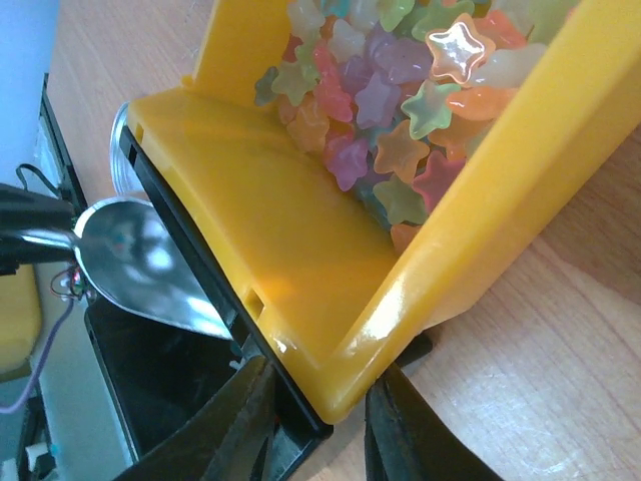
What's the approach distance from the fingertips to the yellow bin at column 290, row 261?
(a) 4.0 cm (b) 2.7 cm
b
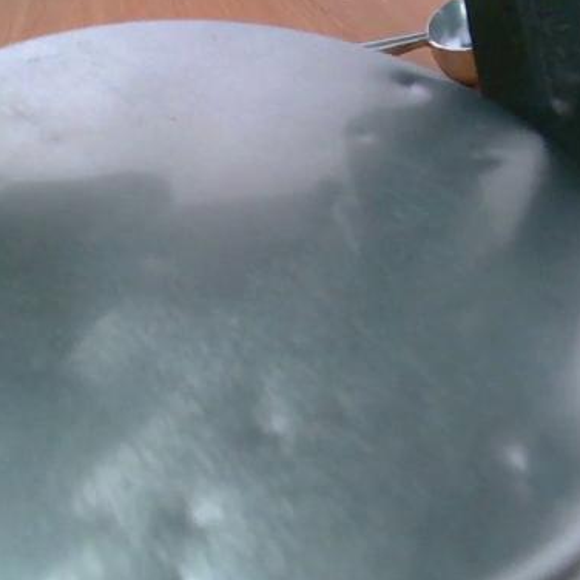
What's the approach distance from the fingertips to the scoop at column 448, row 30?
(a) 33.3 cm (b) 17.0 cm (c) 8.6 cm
a
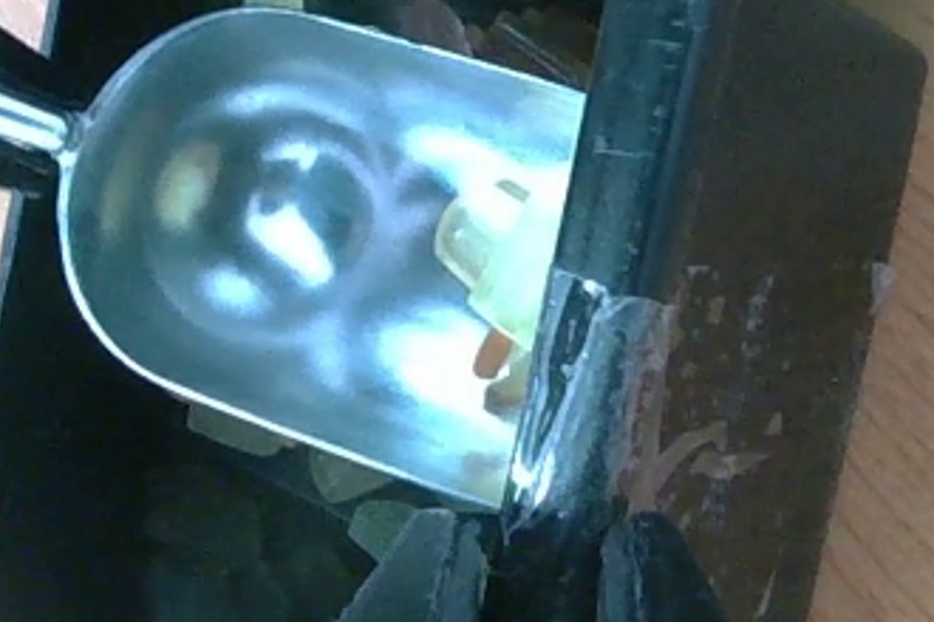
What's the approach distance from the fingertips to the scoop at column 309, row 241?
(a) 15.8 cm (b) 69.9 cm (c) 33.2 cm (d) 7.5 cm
d
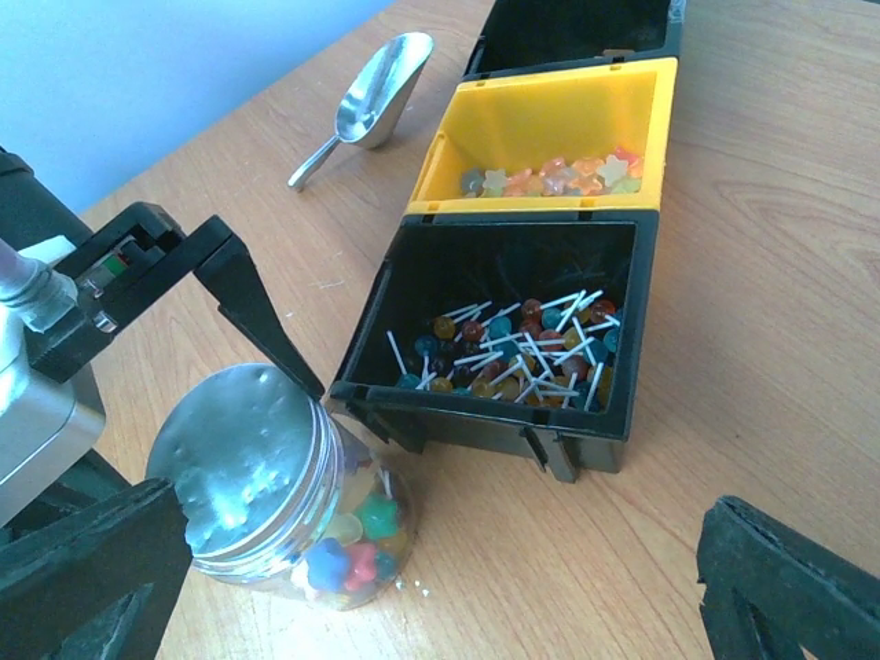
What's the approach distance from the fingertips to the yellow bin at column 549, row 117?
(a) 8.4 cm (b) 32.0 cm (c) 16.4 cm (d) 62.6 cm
b
